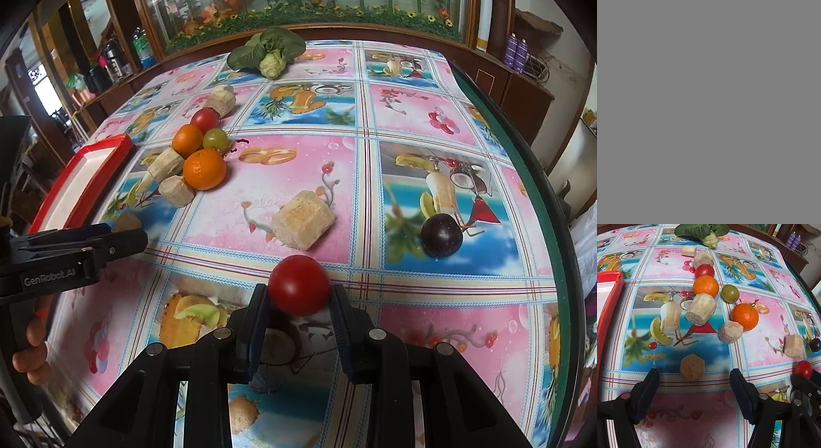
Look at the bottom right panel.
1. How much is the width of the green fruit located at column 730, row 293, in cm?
2.7 cm
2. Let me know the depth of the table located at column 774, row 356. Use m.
0.148 m
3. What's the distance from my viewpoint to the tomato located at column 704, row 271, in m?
0.164 m
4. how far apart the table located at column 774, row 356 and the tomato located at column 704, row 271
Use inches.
6.1 in
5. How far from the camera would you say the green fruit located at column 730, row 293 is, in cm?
15.8 cm
